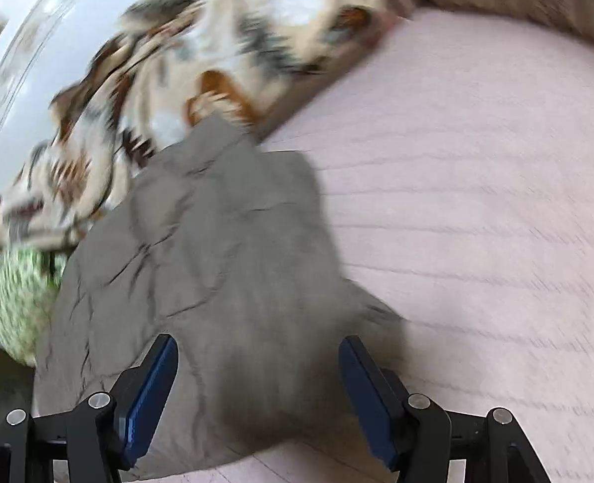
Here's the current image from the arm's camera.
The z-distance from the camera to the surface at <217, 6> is 355 mm.
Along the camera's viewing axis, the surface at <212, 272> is 205 mm out.
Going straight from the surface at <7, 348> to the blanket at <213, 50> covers 951 mm.
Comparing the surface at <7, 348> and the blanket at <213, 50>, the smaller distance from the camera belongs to the blanket at <213, 50>.
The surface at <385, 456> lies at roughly 61 mm from the camera.
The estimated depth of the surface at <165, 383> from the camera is 87 mm.
